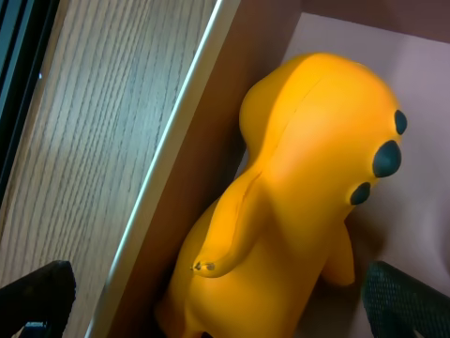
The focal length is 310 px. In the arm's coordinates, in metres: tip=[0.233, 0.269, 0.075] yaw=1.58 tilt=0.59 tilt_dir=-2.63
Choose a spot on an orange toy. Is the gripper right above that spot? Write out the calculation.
Orange toy: pixel (323, 121)
Going straight down, the gripper lands at: (213, 278)
Error right in the picture ≈ 0.034 m
Error up in the picture ≈ 0.052 m
Picture right, in the arm's axes = (cos(yaw), sin(yaw)) = (cos(1.58), sin(1.58)) = (-0.009, 1.000)
Picture up, in the arm's axes = (-sin(yaw), cos(yaw)) = (-1.000, -0.009)
Move = error right × picture right + error up × picture up = 0.034 × (-0.009, 1.000) + 0.052 × (-1.000, -0.009) = (-0.052, 0.034) m
New position = tip + move = (0.233, 0.269) + (-0.052, 0.034) = (0.181, 0.303) m
Length of the move = √((-0.052)² + 0.034²) = 0.062 m
Lined up (within 0.02 m)? 0.062 ≥ 0.02, so no
